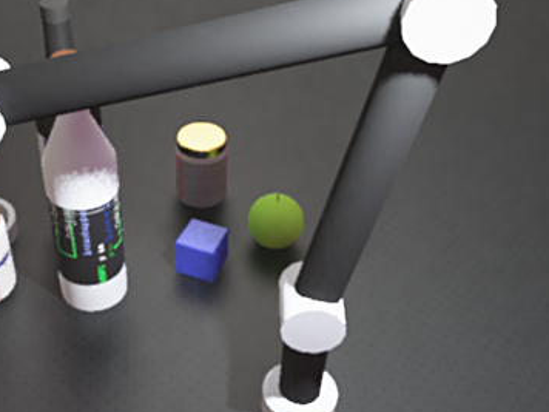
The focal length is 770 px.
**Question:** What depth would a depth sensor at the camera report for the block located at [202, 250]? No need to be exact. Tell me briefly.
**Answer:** Close to 35 inches.

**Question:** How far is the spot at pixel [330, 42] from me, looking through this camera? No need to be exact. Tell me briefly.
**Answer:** The camera is 20 inches from the spot at pixel [330, 42].

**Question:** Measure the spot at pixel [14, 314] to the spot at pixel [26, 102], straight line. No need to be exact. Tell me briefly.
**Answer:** Around 15 inches, point to point.

